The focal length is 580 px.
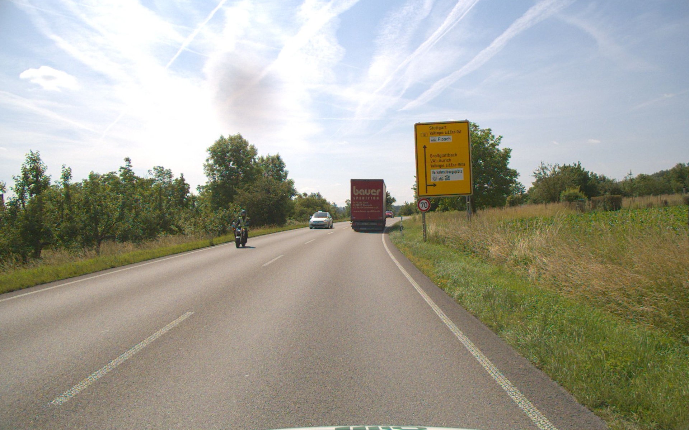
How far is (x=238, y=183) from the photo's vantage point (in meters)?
67.4

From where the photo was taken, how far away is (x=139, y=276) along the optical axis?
14067 mm

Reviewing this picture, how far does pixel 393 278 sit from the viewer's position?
13.7 m

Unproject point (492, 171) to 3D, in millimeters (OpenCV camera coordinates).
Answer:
(14163, -3801, 57806)

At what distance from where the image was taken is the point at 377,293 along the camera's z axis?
1098 cm

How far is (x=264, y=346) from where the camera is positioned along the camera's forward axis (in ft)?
21.9

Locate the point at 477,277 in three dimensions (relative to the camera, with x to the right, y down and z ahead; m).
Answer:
(2.64, 1.31, 12.04)

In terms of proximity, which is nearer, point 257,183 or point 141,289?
point 141,289

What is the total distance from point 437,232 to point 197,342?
21817mm

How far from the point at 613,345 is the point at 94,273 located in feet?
42.4

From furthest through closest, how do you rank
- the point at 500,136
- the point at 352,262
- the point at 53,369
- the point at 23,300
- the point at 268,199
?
the point at 500,136 → the point at 268,199 → the point at 352,262 → the point at 23,300 → the point at 53,369

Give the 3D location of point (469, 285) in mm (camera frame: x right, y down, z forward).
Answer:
(2284, 1362, 11130)

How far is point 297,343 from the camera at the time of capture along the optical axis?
270 inches

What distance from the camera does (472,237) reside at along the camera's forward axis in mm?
19891

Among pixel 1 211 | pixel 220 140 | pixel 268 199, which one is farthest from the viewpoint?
pixel 220 140

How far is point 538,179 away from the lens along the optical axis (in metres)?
64.8

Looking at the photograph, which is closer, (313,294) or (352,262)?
(313,294)

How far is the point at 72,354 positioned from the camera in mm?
6195

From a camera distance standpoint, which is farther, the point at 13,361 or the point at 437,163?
the point at 437,163

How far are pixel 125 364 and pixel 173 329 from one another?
176cm

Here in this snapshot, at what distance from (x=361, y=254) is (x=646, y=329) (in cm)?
1435

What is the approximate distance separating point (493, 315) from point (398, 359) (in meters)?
2.62

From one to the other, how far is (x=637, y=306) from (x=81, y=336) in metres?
6.75
